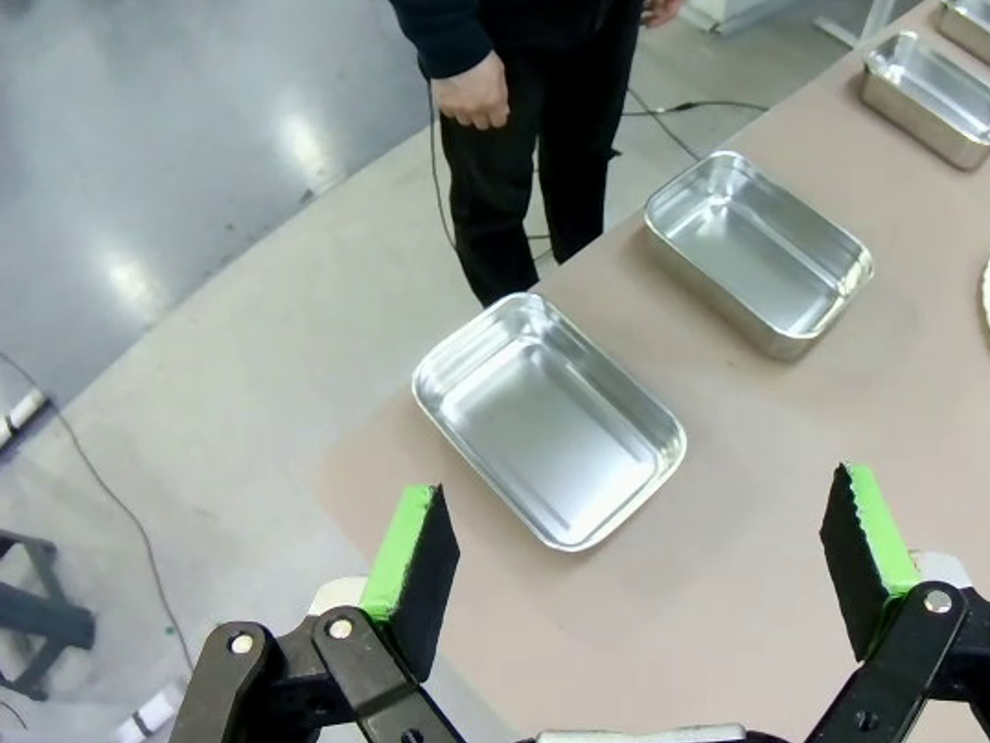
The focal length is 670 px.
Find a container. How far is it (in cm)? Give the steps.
Position in the image: (779, 269)
Opposite edges: (674, 179), (837, 317)
Size in pixels = √((837 - 674)² + (317 - 179)²) = 214 px
Actual size ≈ 18.8 cm
Distance from the camera = focal length · actual size / size in pixels = 670 · 18.8 / 214 = 58.9 cm
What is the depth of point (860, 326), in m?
0.57
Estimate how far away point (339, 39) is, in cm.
218.8
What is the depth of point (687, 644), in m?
0.43
